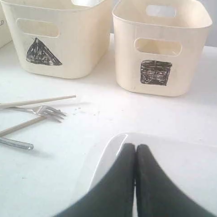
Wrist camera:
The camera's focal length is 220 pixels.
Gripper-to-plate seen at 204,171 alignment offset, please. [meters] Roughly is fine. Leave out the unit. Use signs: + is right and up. (0.10, -0.14)
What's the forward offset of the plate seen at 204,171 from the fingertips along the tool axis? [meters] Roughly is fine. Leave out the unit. 0.16
